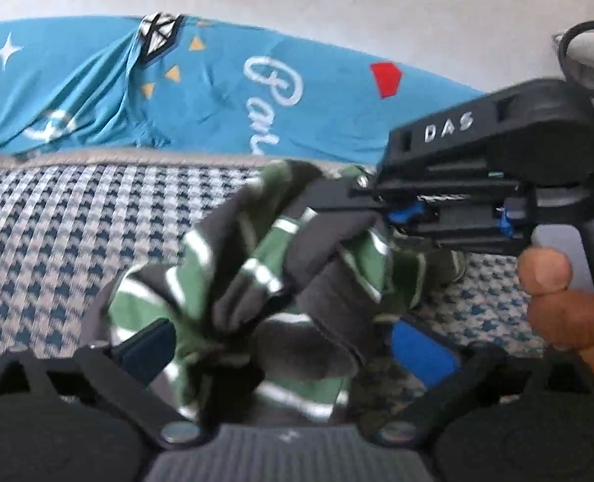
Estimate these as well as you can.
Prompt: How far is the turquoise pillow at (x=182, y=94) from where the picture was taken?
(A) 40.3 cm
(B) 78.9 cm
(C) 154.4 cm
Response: (A) 40.3 cm

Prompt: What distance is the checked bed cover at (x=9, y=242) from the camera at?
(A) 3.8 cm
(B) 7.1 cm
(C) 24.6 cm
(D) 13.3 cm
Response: (C) 24.6 cm

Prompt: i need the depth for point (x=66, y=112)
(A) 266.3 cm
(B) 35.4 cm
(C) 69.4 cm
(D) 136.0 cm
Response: (B) 35.4 cm

